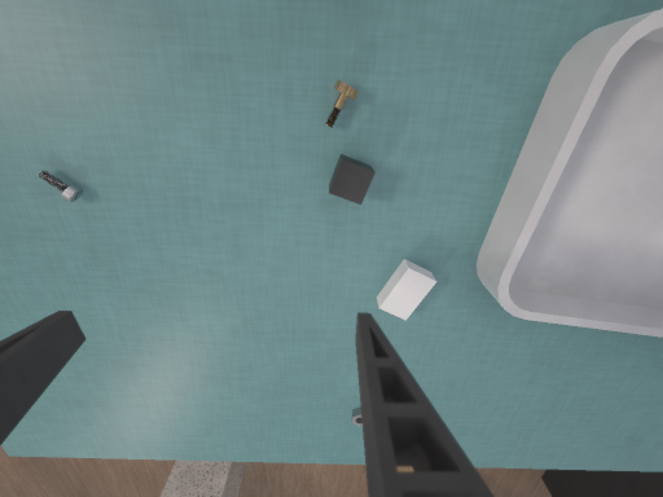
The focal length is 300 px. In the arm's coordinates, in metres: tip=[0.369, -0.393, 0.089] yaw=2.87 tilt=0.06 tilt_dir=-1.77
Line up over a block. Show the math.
Block: at (351, 179)
Going straight down, the gripper lands at: (279, 204)
Gap right in the picture ≈ 0.050 m
Gap up in the picture ≈ 0.023 m
Picture right, in the arm's axes = (cos(yaw), sin(yaw)) = (cos(2.87), sin(2.87)) = (-0.963, 0.268)
Picture up, in the arm's axes = (-sin(yaw), cos(yaw)) = (-0.268, -0.963)
Move = gap right * picture right + gap up * picture up = 0.050 * (-0.963, 0.268) + 0.023 * (-0.268, -0.963) = (-0.054, -0.009) m
Goal = tip + move = (0.369, -0.393) + (-0.054, -0.009) = (0.315, -0.402) m
Distance to move = sqrt((-0.054)^2 + (-0.009)^2) = 0.055 m
Already lined up (within 0.02 m)? 0.055 >= 0.02, so no
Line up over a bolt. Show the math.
Bolt: at (341, 100)
Going straight down, the gripper lands at: (279, 204)
Gap right in the picture ≈ 0.043 m
Gap up in the picture ≈ 0.068 m
Picture right, in the arm's axes = (cos(yaw), sin(yaw)) = (cos(2.87), sin(2.87)) = (-0.963, 0.268)
Picture up, in the arm's axes = (-sin(yaw), cos(yaw)) = (-0.268, -0.963)
Move = gap right * picture right + gap up * picture up = 0.043 * (-0.963, 0.268) + 0.068 * (-0.268, -0.963) = (-0.060, -0.054) m
Goal = tip + move = (0.369, -0.393) + (-0.060, -0.054) = (0.309, -0.447) m
Distance to move = sqrt((-0.060)^2 + (-0.054)^2) = 0.081 m
Already lined up (within 0.02 m)? 0.081 >= 0.02, so no
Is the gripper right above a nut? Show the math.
Nut: at (356, 417)
Going straight down, the gripper lands at: (279, 204)
Gap right in the picture ≈ 0.066 m
Gap up in the picture ≈ -0.221 m
Picture right, in the arm's axes = (cos(yaw), sin(yaw)) = (cos(2.87), sin(2.87)) = (-0.963, 0.268)
Picture up, in the arm's axes = (-sin(yaw), cos(yaw)) = (-0.268, -0.963)
Move = gap right * picture right + gap up * picture up = 0.066 * (-0.963, 0.268) + (-0.221) * (-0.268, -0.963) = (-0.004, 0.231) m
Goal = tip + move = (0.369, -0.393) + (-0.004, 0.231) = (0.365, -0.162) m
Distance to move = sqrt((-0.004)^2 + 0.231^2) = 0.231 m
Lined up (within 0.02 m)? 0.231 >= 0.02, so no
